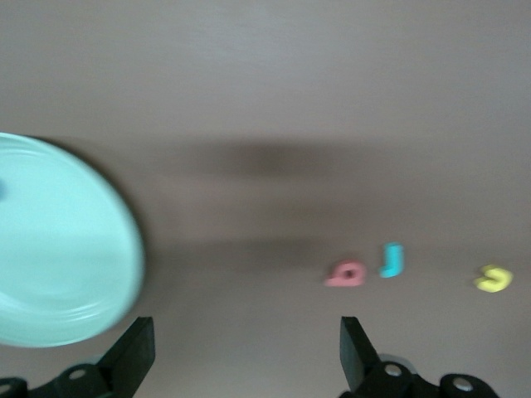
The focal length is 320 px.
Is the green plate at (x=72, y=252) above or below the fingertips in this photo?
above
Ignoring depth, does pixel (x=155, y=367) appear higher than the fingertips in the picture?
no
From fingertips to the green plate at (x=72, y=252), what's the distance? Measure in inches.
8.3 inches
